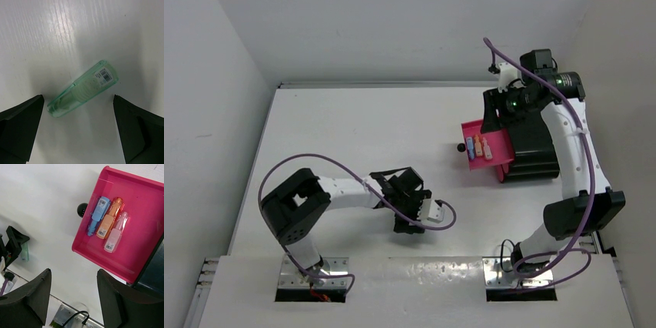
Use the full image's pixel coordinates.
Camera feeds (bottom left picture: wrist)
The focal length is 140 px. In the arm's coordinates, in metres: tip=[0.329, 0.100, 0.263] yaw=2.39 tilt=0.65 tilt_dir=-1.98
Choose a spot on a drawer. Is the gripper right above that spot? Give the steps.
Drawer: at (152, 210)
Spot straight below the gripper: (93, 242)
Offset right in the image ≈ 0.107 m
Offset up in the image ≈ 0.067 m
Image right, in the arm's axes = (cos(yaw), sin(yaw)) = (cos(2.39), sin(2.39)) = (-0.731, 0.683)
Image up, in the arm's axes = (-sin(yaw), cos(yaw)) = (-0.683, -0.731)
Move = offset right * image right + offset up * image up = 0.107 * (-0.731, 0.683) + 0.067 * (-0.683, -0.731) = (-0.124, 0.024) m
Target = tip + move = (0.329, 0.100) + (-0.124, 0.024) = (0.205, 0.124) m
Distance to move = sqrt((-0.124)^2 + 0.024^2) = 0.126 m
Lined up (within 0.02 m)? 0.126 >= 0.02, so no
